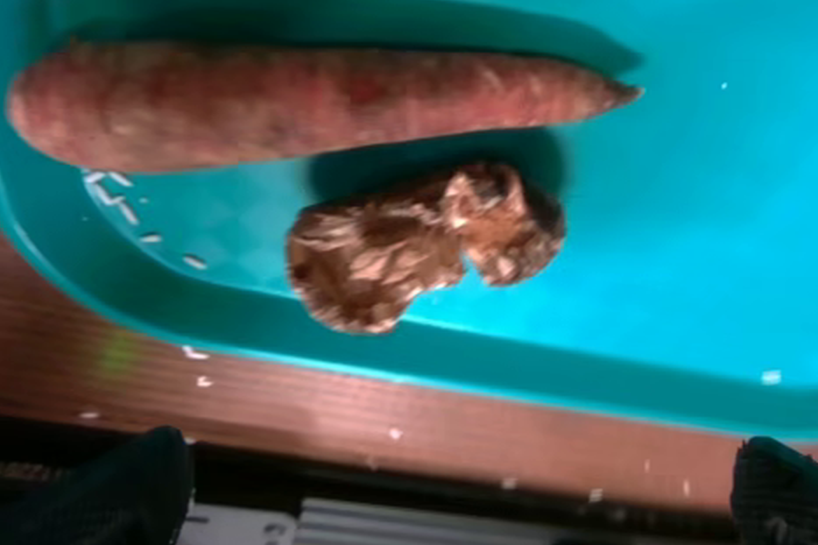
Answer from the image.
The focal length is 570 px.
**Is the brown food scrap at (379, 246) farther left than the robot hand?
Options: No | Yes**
Yes

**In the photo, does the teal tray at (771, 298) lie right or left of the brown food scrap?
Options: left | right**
right

